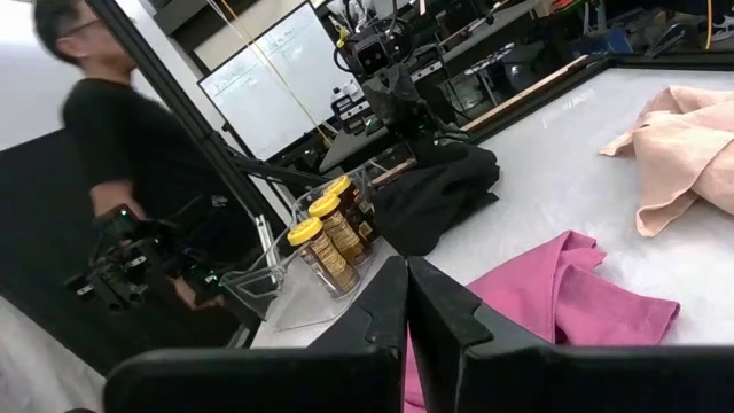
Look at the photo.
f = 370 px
What distance is point x=77, y=388 from the camera at? Tell me briefly.
The z-distance from the camera to point x=77, y=388 is 5.7 feet.

Range to point x=506, y=288? Tell me briefly.
The distance from the camera to point x=506, y=288 is 1.0 feet.

Work out whether point x=496, y=118 or point x=75, y=366 is the more distant one. Answer in a sentence.
In terms of distance to the camera, between point x=496, y=118 and point x=75, y=366 the larger belongs to point x=75, y=366.

Need the farther of point x=14, y=130 and point x=646, y=98 from the camera. Answer in a sentence.
Of the pair point x=14, y=130 and point x=646, y=98, the one farther out is point x=14, y=130.

If I drew a straight line from point x=14, y=130 to point x=6, y=75, how long would it be? Tell me briefly.
The distance of point x=14, y=130 from point x=6, y=75 is about 1.1 feet.

Work out how far point x=6, y=75 is from the camera's viewpoint. Answer in a sentence.
In this image, the depth of point x=6, y=75 is roughly 6.6 feet.

